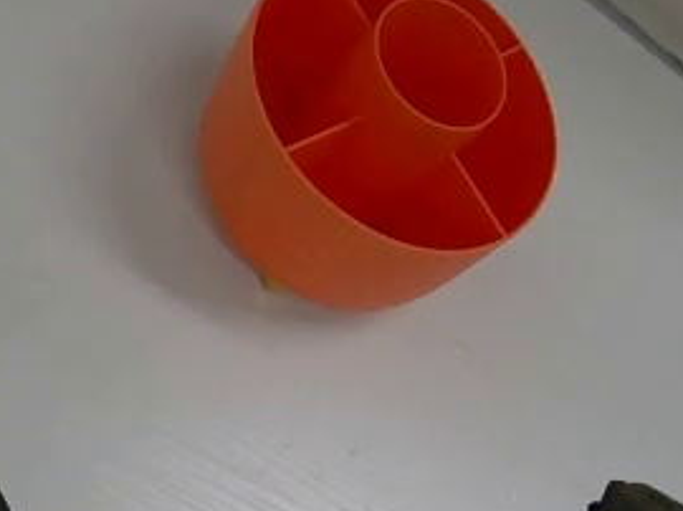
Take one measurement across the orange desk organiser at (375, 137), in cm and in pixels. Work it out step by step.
Real size ≈ 15.7 cm
Edge pixels: (246, 255), (491, 10)
Size in the image = √((491 - 246)² + (255 - 10)²) = 346 px
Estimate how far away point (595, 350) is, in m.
0.547
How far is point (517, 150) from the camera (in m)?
0.457
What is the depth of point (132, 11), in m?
0.483
